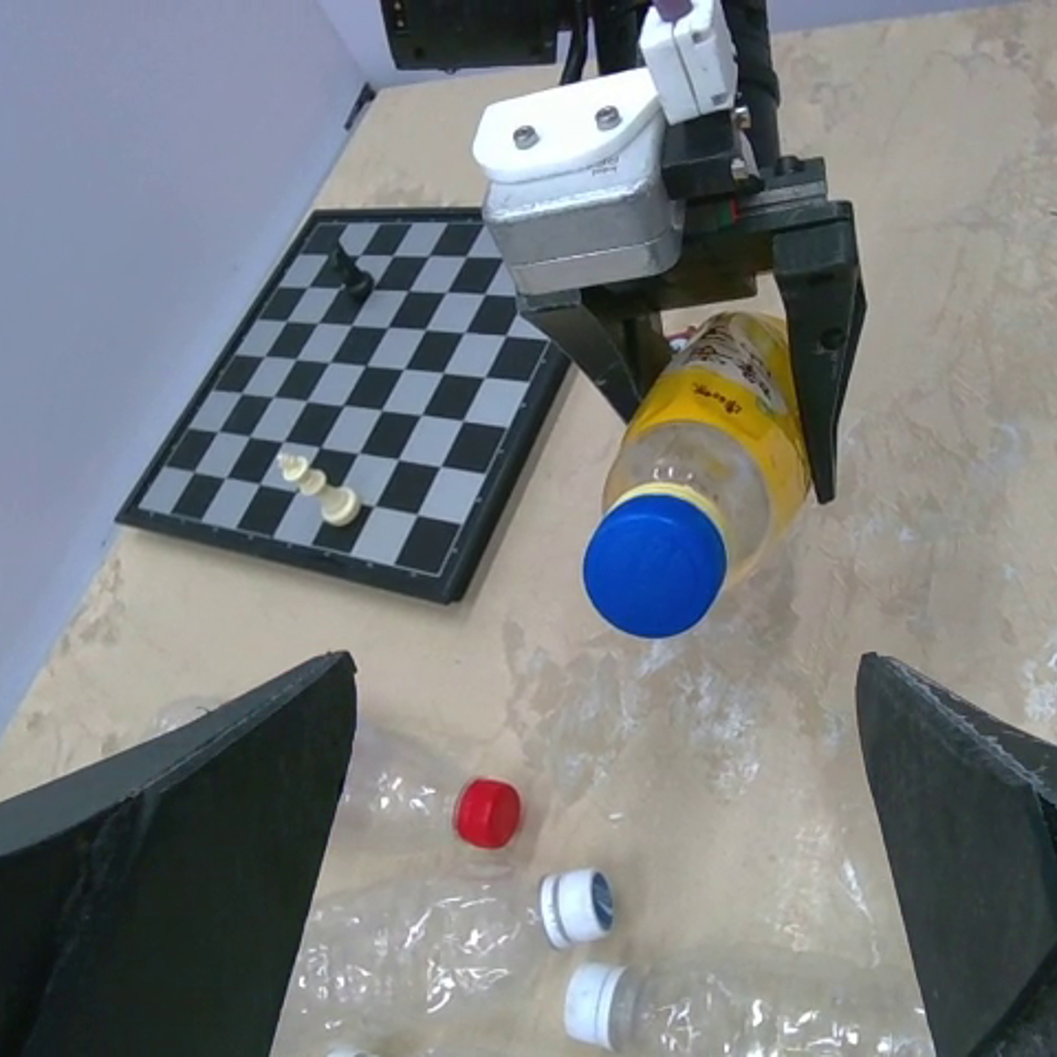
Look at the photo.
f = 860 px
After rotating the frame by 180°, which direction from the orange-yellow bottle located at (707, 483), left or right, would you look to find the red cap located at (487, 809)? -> right
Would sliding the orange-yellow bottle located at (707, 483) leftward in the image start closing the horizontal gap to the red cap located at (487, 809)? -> yes
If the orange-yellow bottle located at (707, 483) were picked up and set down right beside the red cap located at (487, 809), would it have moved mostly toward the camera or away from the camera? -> away from the camera
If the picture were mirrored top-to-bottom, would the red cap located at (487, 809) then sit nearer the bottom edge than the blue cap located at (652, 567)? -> no
